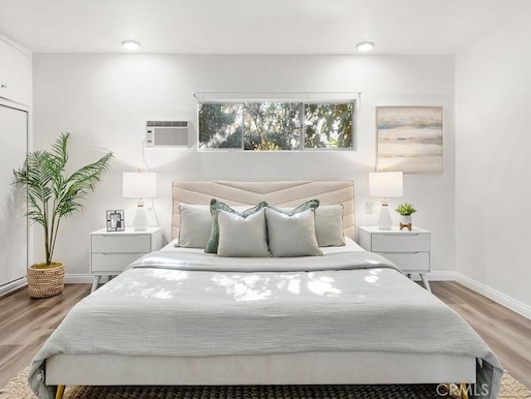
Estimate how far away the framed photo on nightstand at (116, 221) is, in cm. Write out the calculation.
Edge pixels: (115, 209), (115, 231)
Physical span ≈ 22.7 cm
Apparent span = 231 − 209 = 22 px
Focal length ≈ 390 px
Depth = focal length × physical span / apparent span = 390 × 22.7 / 22 = 402.4 cm
